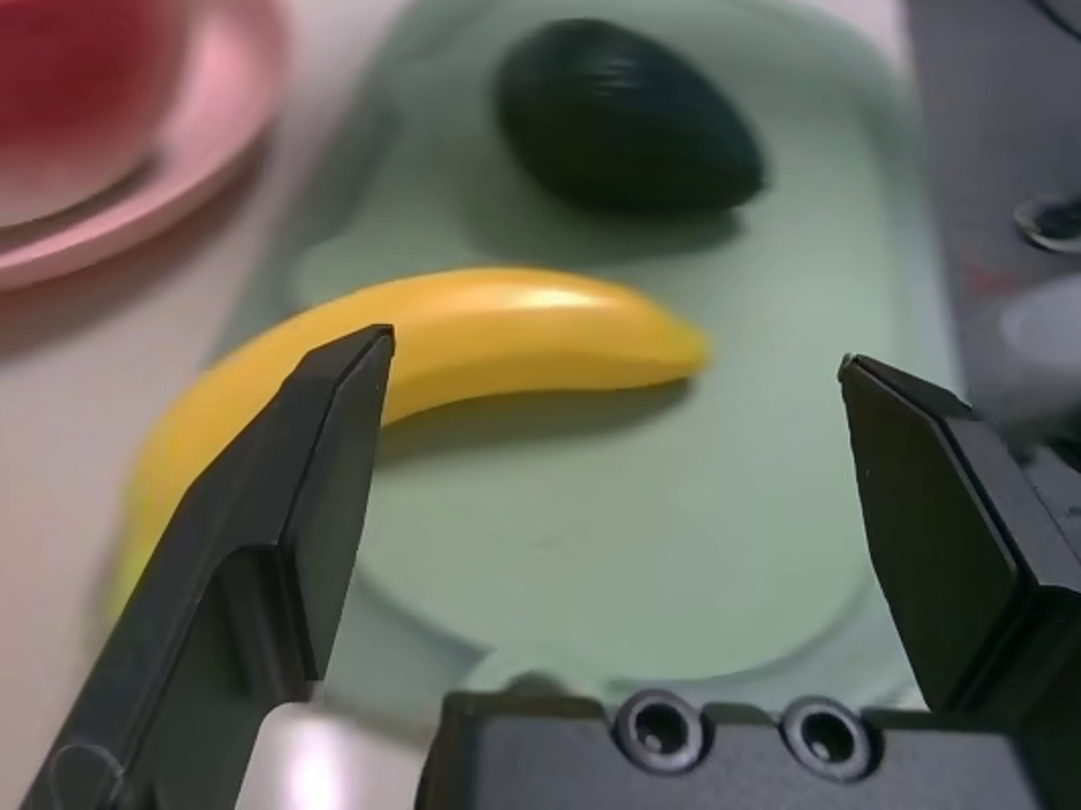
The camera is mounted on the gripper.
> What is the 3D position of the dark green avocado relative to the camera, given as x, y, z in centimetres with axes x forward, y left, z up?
(24.6, -1.7, 6.5)
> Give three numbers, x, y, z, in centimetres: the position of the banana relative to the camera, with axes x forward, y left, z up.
(21.1, 1.8, -0.1)
